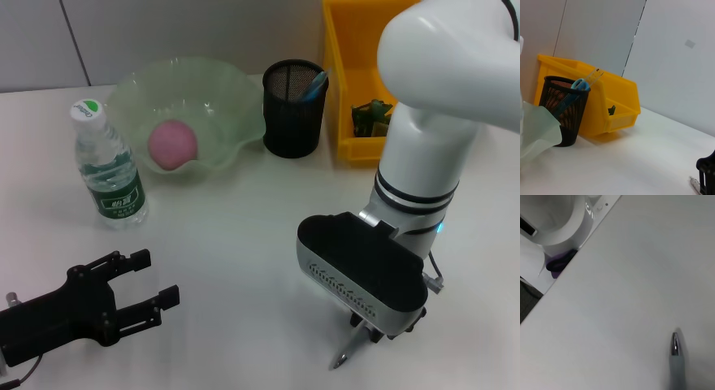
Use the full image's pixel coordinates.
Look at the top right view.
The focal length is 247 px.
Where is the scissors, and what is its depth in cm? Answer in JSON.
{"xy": [579, 85], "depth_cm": 43.5}
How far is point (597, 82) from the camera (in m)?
0.462
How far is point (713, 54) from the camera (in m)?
0.812
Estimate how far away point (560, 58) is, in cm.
59.6
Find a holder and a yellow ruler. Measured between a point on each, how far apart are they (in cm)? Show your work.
Holder: pixel (564, 110), depth: about 41.4 cm
Yellow ruler: pixel (594, 75), depth: about 43.7 cm
Difference across the image: about 7.8 cm
Depth difference = 43.7 - 41.4 = 2.3 cm
Distance = sqrt(difference across the image^2 + depth difference^2) = sqrt(7.8^2 + 2.3^2) = 8.1 cm
